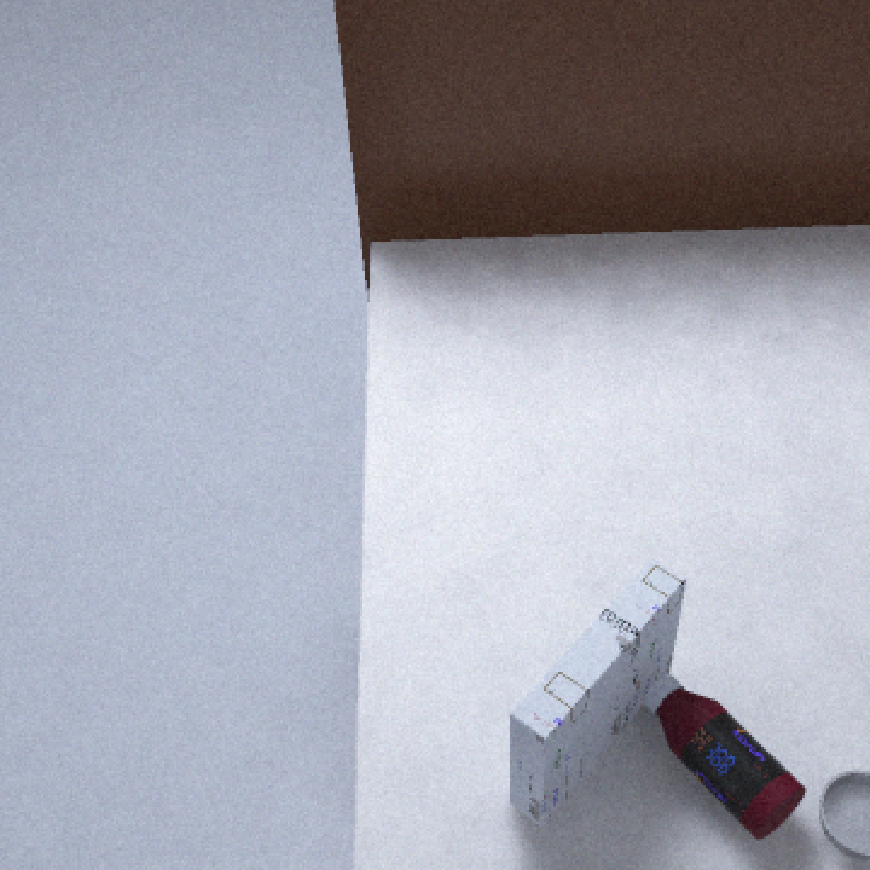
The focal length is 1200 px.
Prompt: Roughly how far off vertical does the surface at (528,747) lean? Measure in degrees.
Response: 0

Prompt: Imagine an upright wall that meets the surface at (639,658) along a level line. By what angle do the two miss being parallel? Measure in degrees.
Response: 0

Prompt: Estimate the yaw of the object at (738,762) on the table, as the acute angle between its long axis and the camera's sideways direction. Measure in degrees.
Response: 55

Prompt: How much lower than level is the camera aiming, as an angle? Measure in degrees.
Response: 47

